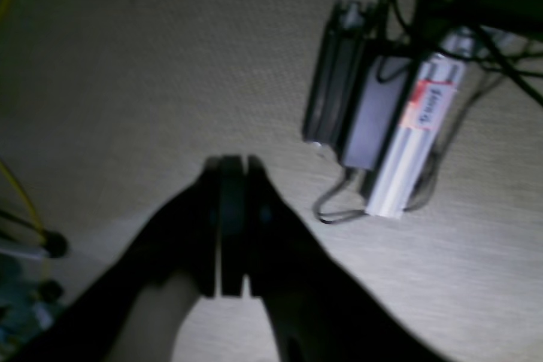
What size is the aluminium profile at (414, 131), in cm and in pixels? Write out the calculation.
True size: about 30.1 cm
Opposite edges: (378, 215), (447, 58)
Size in the image = sqrt((447 - 378)^2 + (215 - 58)^2) = 171 px
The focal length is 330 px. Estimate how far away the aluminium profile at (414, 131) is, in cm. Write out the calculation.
Depth = focal length * true size / size in the image = 330 * 30.1 / 171 = 58.1 cm
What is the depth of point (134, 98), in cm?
70.3
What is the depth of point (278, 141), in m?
0.684
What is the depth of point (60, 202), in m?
0.914
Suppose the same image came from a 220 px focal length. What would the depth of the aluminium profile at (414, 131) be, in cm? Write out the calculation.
Depth = focal length * true size / size in the image = 220 * 30.1 / 171 = 38.7 cm
